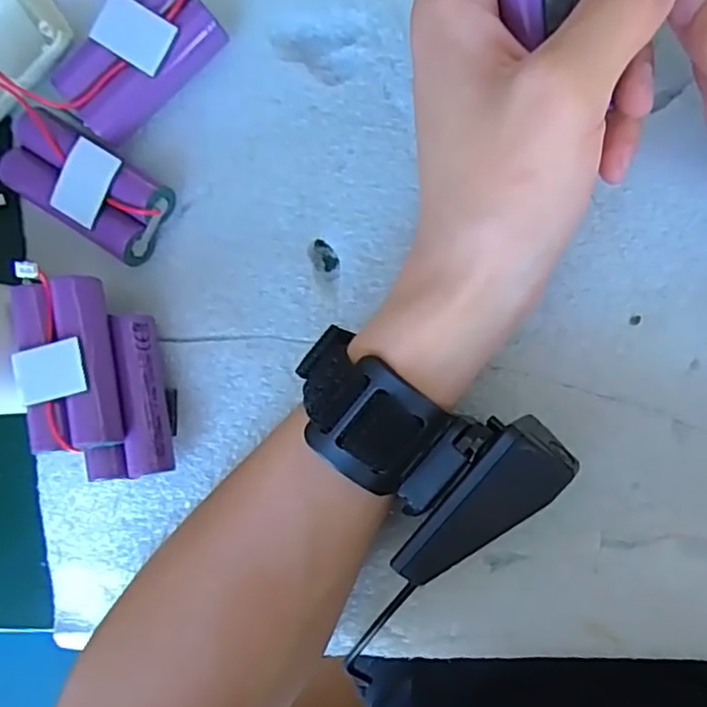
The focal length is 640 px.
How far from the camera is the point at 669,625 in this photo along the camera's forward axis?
21.6 cm

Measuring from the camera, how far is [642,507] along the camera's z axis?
224mm

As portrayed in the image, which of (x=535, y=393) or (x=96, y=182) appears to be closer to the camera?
(x=535, y=393)

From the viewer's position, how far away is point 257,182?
0.28 m

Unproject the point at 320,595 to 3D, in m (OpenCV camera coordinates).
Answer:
(-0.011, 0.086, 0.220)

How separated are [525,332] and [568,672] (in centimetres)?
16.2

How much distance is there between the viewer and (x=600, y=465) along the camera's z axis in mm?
231

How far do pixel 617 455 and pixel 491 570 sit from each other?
6.8 centimetres

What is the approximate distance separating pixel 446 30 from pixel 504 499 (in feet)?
0.46

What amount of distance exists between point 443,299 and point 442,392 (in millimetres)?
32

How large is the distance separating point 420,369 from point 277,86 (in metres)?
0.15

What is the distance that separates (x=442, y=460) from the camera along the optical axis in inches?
8.33

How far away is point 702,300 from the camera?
226 millimetres

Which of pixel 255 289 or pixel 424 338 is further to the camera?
pixel 255 289

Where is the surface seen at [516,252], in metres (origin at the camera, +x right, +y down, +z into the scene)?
(0.046, -0.027, 0.177)

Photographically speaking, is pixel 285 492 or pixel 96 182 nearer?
pixel 285 492

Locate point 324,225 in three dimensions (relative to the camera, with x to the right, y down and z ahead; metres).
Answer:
(-0.010, -0.051, 0.275)

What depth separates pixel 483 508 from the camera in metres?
0.21

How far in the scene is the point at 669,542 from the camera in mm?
218

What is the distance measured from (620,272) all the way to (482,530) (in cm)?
11.1

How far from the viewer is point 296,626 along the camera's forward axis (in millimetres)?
220

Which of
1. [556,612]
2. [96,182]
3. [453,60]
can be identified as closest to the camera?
[453,60]

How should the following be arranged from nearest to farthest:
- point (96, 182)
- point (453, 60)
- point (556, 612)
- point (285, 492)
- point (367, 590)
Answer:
point (453, 60) < point (285, 492) < point (556, 612) < point (367, 590) < point (96, 182)
